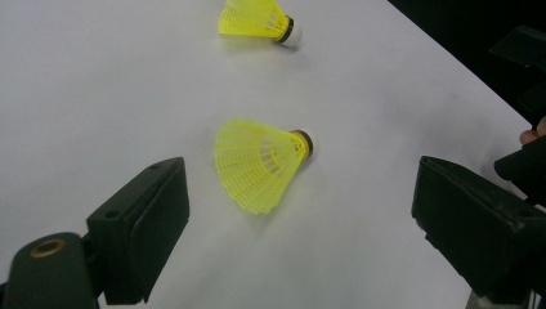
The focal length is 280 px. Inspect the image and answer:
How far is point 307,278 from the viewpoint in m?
0.195

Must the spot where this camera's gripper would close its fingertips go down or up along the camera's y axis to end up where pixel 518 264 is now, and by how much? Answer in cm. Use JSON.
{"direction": "down", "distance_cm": 1.7}

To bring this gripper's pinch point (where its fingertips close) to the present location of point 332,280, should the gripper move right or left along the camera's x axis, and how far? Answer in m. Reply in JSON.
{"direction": "right", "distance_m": 0.033}

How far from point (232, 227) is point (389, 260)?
130 millimetres

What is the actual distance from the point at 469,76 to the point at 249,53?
32.9 centimetres

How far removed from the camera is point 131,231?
6.4cm

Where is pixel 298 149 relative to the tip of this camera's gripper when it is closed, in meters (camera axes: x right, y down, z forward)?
(0.009, -0.011, 0.094)

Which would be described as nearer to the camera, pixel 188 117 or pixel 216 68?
pixel 188 117

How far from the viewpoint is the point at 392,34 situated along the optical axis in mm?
385

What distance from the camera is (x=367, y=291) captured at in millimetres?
205

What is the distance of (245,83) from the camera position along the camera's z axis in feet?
0.854

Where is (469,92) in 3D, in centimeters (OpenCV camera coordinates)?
(26.9, -8.6, 38.1)

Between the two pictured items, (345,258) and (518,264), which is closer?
(518,264)

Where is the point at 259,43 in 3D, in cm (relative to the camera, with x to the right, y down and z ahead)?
(-1.5, -11.6, 29.1)

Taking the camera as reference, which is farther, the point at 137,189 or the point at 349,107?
the point at 349,107

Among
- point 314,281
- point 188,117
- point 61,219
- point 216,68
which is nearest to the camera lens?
point 61,219

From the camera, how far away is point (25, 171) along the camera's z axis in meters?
0.170

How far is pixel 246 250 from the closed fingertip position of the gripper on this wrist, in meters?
0.101

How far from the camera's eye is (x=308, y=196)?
22.6 cm

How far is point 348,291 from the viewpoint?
201mm

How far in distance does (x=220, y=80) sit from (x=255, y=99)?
36 millimetres

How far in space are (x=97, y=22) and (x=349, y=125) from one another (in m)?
0.245

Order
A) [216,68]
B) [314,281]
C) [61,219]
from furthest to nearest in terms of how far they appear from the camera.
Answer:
1. [216,68]
2. [314,281]
3. [61,219]

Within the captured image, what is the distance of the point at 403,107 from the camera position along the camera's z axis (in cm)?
32.0

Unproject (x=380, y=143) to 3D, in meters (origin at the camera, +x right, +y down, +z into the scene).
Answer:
(0.108, -0.011, 0.281)

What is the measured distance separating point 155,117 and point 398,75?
28.8 cm
